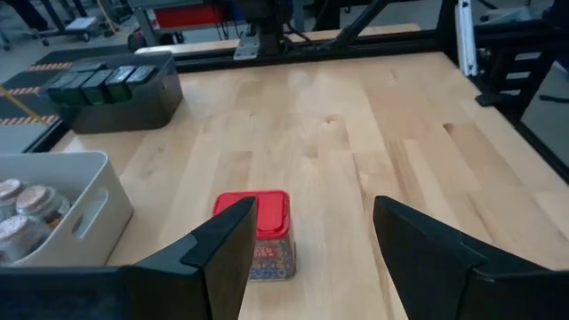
- Estimate the distance between the camera and the spot at (228, 68). Roughly is fine. Spell it out.
- Sixty-four centimetres
- Does the camera see the spot at (290, 188) from a shorter distance than the spot at (356, 123)?
- Yes
- In this picture, how far from the camera is the spot at (423, 151)? Roughly is fine. Spell it out.
- Thirty-nine centimetres
- What's the 3D distance the spot at (27, 115) to the spot at (423, 151)? Roughly is fine. Spell it out.
- Three hundred eighteen centimetres
- Give me the depth of the spot at (342, 104). Roughly is fine. Spell it out.
- Forty-nine centimetres
- What's the depth of the spot at (410, 257) in this frame? Roughly is fine. Spell it out.
- Eight centimetres
